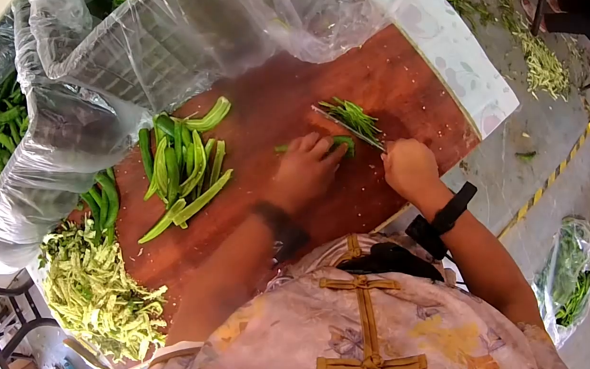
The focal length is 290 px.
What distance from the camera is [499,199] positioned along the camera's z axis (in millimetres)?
1175

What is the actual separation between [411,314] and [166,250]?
454 mm

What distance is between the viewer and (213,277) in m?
0.38

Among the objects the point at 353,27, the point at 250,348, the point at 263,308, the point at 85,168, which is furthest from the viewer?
the point at 353,27

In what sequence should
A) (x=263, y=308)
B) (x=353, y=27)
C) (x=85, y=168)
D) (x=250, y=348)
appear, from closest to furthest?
(x=250, y=348) < (x=263, y=308) < (x=85, y=168) < (x=353, y=27)

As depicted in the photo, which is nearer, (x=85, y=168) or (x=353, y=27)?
(x=85, y=168)

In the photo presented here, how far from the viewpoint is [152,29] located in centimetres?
30.5

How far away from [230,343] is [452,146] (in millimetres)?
490

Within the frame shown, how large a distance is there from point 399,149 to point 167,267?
462 millimetres

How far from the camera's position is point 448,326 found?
0.20 m

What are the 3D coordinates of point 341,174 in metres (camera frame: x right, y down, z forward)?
(0.078, -0.017, 0.494)

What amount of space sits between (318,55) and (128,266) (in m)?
0.54

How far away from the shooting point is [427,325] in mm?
211

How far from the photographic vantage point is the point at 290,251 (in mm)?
449

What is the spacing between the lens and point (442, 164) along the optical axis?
0.50 metres

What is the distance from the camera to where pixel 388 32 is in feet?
1.69

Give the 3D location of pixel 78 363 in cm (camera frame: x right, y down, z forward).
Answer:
(-126.9, 107.6, 113.9)

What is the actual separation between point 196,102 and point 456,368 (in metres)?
0.55

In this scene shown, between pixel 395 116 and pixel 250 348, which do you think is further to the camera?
pixel 395 116

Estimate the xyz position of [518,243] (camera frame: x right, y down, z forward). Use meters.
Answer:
(1.181, 0.302, 1.187)

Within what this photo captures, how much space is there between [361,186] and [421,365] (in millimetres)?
348

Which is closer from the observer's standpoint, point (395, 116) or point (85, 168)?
point (85, 168)

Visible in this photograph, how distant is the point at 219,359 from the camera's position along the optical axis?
212 millimetres
